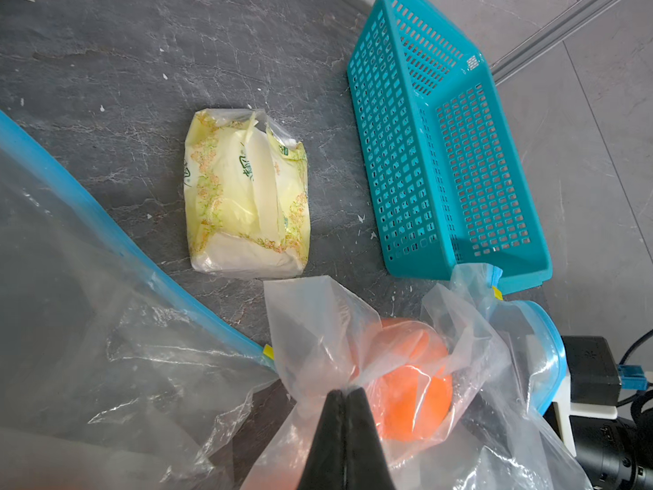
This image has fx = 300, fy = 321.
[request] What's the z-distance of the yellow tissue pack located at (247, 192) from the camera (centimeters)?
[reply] It's about 21.9 centimeters away.
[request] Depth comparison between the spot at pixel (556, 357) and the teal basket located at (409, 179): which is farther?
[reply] The teal basket located at (409, 179) is the more distant one.
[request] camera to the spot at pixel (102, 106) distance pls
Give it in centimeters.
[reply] Estimated at 22.3 centimeters.
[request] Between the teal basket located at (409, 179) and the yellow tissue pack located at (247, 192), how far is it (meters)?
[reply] 0.166 meters or so.
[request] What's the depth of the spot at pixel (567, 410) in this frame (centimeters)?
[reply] Maybe 20.8 centimeters.
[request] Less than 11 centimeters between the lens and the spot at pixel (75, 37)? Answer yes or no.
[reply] no
